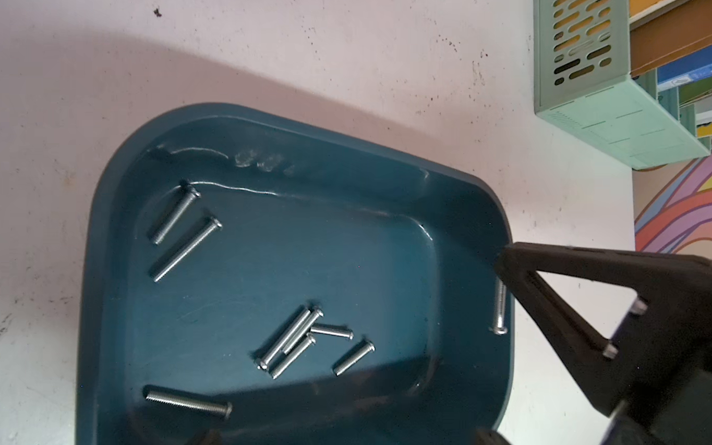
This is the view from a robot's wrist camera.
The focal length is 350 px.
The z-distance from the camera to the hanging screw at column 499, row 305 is 9.7 inches.
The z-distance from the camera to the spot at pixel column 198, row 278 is 7.2 inches.
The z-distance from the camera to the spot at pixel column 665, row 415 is 4.8 inches.
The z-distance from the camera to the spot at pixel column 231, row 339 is 7.5 inches.
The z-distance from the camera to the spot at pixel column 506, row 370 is 9.4 inches.
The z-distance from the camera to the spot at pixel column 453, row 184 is 8.9 inches.
